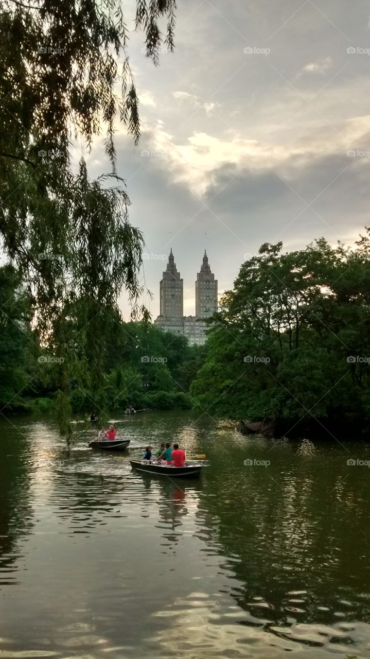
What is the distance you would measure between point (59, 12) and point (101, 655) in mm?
8581

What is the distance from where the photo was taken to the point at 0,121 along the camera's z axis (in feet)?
28.8

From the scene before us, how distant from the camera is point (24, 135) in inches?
357

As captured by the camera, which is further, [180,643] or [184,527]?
[184,527]

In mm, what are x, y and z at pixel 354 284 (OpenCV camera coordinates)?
(10578, -2813, 35344)

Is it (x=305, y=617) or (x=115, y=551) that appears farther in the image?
(x=115, y=551)

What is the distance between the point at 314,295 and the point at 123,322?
29.6 m

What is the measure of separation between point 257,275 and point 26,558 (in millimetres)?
29186

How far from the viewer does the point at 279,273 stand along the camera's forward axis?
36594mm

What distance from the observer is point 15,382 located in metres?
50.8

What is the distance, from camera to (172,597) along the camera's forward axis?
890cm

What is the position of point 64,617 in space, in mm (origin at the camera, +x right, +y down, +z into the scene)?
(-1733, 4136, 8141)

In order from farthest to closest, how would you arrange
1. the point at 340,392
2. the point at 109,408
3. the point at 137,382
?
the point at 137,382, the point at 340,392, the point at 109,408

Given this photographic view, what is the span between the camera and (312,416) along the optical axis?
113 ft

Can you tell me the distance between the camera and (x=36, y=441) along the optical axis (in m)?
30.8

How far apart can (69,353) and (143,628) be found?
13.6 feet

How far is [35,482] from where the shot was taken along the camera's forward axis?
63.2ft

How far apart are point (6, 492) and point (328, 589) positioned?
1123 centimetres

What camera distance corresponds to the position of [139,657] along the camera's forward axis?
22.8 ft

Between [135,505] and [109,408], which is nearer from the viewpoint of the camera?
[109,408]

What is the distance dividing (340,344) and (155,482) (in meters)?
18.6

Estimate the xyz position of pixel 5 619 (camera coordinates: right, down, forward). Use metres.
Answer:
(-2.54, 4.11, 8.02)

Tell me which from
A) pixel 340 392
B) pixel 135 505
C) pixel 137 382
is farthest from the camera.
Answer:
pixel 137 382
